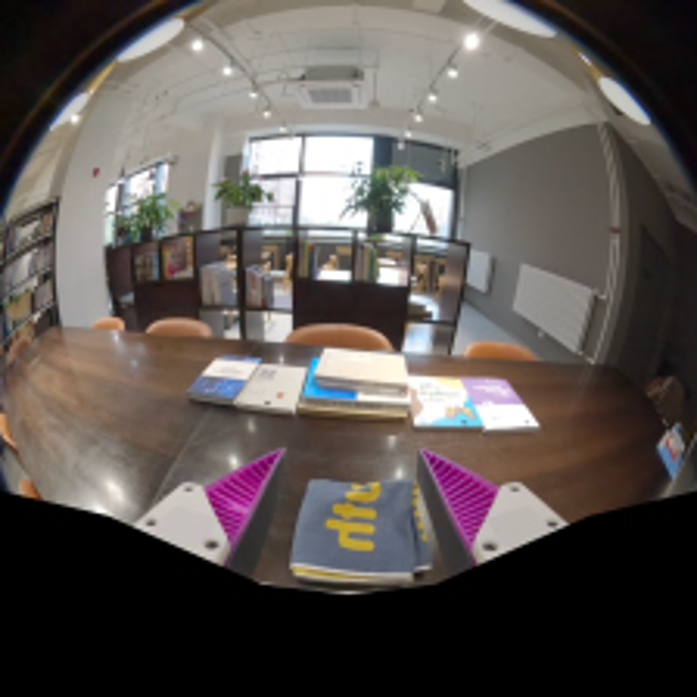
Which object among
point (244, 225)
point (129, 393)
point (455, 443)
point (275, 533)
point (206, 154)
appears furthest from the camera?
point (206, 154)

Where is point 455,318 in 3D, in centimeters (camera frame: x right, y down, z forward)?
(73.9, -19.8, 178.3)

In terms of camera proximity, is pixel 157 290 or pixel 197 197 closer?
pixel 157 290

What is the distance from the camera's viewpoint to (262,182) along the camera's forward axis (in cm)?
512.8

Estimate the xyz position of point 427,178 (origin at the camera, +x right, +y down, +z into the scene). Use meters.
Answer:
(1.722, -3.692, 4.950)

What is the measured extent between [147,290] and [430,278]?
4.319 metres

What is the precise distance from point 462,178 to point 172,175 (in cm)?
662.1

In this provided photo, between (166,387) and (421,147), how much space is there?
637.1cm

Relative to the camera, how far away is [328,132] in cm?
451.7

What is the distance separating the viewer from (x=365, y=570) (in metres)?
0.273

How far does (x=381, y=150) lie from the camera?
15.554 ft

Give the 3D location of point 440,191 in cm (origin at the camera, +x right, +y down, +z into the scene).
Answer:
(201.4, -345.4, 506.3)

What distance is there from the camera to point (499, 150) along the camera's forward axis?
3.110 meters

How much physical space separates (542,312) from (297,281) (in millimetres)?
2837

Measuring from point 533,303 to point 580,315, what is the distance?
0.936 m

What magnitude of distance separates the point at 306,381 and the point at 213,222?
19.985 feet

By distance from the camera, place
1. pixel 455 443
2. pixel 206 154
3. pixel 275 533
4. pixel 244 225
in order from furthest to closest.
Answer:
1. pixel 206 154
2. pixel 244 225
3. pixel 455 443
4. pixel 275 533

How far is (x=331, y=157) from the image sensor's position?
4851mm

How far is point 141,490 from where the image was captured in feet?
1.133

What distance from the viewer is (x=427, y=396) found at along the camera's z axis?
2.350 ft

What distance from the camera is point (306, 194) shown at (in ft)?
17.263

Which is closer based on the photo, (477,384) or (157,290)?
(477,384)

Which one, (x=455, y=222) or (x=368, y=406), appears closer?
(x=368, y=406)
